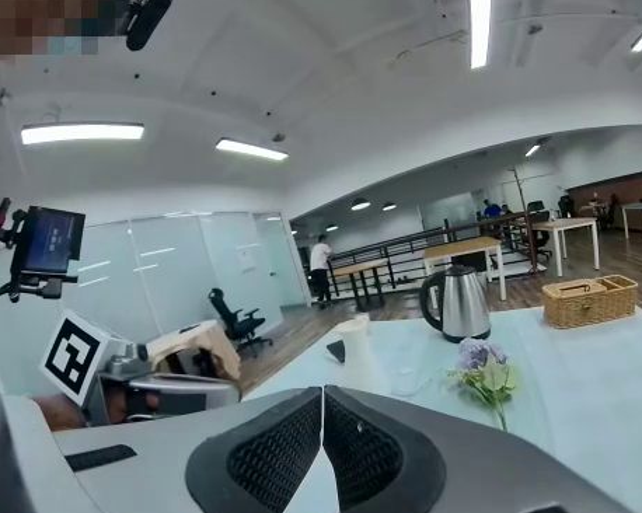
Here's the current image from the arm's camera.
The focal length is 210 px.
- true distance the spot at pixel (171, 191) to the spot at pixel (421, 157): 13 ft
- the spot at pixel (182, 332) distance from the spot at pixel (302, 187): 12 ft
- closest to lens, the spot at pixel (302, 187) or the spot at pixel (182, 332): The spot at pixel (182, 332)
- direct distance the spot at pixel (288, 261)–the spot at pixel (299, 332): 6 ft
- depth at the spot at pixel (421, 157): 11 ft
